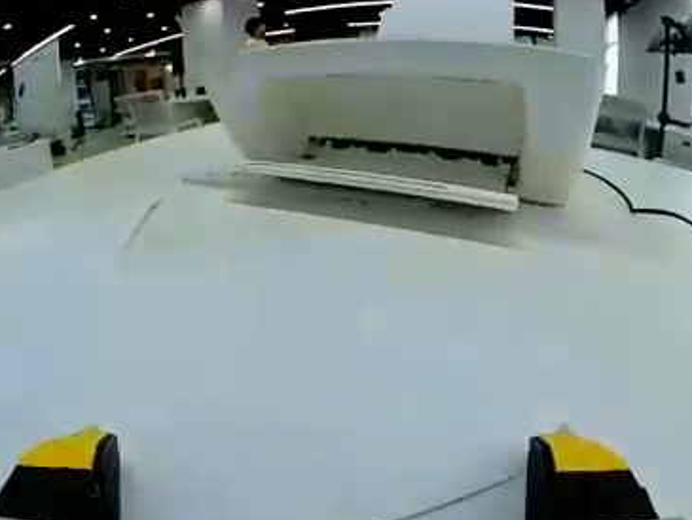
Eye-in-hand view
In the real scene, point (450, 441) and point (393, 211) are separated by 23.1cm, point to point.
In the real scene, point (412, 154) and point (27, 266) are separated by 39.7cm, point to point.
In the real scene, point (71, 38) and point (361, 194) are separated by 597.7cm, point to point.
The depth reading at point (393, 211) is 33.1cm.
